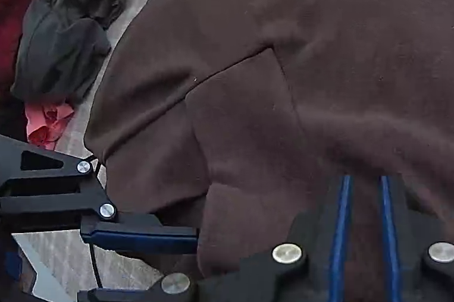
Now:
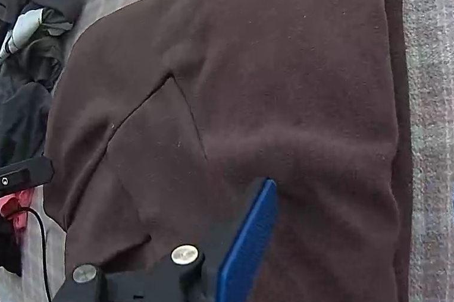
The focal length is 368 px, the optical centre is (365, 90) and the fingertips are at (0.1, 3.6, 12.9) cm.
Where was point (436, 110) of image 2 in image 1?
out of view
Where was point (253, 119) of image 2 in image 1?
[354, 105]
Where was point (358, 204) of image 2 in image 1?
[442, 195]
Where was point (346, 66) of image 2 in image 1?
[448, 78]
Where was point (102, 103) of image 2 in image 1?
[184, 55]
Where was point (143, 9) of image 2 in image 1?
out of view
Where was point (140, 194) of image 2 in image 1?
[216, 149]
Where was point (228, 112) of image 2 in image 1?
[328, 93]
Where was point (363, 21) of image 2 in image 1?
out of view
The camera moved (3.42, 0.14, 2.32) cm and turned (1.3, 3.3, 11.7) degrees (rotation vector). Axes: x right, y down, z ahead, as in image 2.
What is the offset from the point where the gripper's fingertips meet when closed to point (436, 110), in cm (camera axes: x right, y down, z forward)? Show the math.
Match in image 1: out of view, so can't triangulate
Depth by eye ≈ 16.5 cm
Right of the camera = (x - centre x) · depth / focal length = (436 - 365) · 16.5 / 368 = 3.2 cm
Down from the camera = (y - centre y) · depth / focal length = (110 - 90) · 16.5 / 368 = 0.9 cm
From the fingertips = (right, down, depth) - fingertips = (3.2, 0.9, 16.5) - (0.1, 3.6, 12.9) = (3.1, -2.7, 3.6) cm
If I closed now, would that point be between the fingertips? no
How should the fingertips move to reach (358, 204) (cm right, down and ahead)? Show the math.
Match in image 1: (442, 195)
Lens distortion: small
With the camera's turn undone = (442, 195) rotated by (-1.3, -3.3, -11.7) degrees = (441, 187)
Shift in x = 441 - 358 = 83 px
Pixels from centre = 441 - 365 = 76 px
Depth = (focal length · move right - pixels from centre · move ahead) / shift = (368 · 3.42 - 76 · 2.32) / 83 = (1258.56 - 176.32) / 83 = 1082.24 / 83 = 13.0 cm
Right of the camera = (x - centre x) · depth / focal length = (358 - 365) · 13.0 / 368 = -0.2 cm
Down from the camera = (y - centre y) · depth / focal length = (204 - 90) · 13.0 / 368 = 4.0 cm
From the fingertips = (right, down, depth) - fingertips = (-0.2, 4.0, 13.0) - (0.1, 3.6, 12.9) = (-0.3, 0.4, 0.1) cm
If I closed now, would that point be between the fingertips? yes
